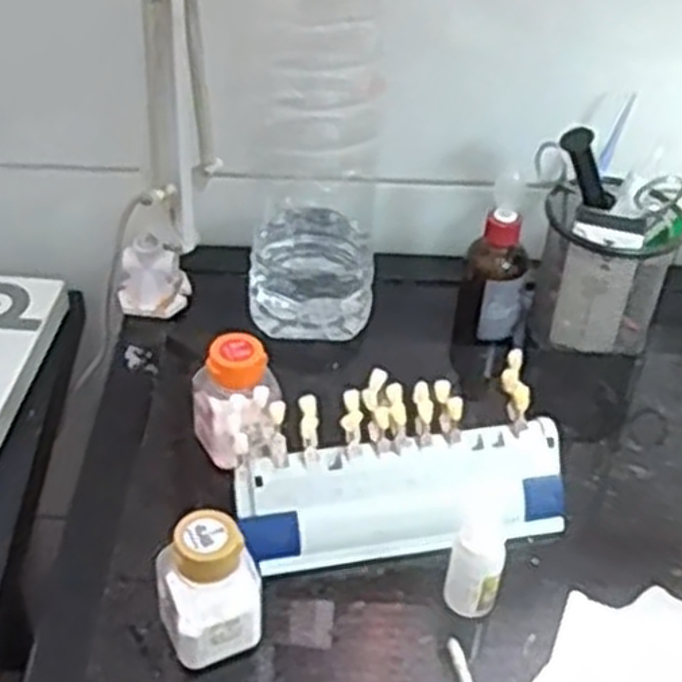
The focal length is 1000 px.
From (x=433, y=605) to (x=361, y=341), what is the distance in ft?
0.758

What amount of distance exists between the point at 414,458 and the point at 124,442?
0.588 ft

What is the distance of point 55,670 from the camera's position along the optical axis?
1.561 ft

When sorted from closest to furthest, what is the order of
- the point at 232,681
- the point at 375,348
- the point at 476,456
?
1. the point at 232,681
2. the point at 476,456
3. the point at 375,348

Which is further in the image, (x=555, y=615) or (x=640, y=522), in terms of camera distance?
(x=640, y=522)

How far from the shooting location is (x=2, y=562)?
0.595m

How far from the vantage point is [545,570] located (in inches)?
20.91

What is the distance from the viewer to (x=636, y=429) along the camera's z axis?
0.764 metres

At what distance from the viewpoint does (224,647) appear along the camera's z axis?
46.7 cm

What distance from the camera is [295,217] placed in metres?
0.709

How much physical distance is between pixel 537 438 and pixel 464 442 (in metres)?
0.040

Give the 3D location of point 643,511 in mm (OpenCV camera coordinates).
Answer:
(168, 95, 569)

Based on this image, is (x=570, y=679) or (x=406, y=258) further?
(x=406, y=258)

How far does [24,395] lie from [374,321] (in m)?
0.248

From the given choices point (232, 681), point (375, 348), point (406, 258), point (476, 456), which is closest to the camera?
point (232, 681)

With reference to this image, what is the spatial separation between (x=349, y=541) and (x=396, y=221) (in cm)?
32.0

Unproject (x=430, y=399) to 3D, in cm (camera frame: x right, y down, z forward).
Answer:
(4.6, 3.0, 52.4)

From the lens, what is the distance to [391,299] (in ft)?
2.377

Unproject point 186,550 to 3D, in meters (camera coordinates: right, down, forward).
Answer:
(-0.068, 0.092, 0.437)

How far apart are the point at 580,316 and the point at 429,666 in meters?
0.276

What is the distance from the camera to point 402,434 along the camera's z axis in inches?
20.71

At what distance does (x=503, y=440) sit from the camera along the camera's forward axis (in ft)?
1.771
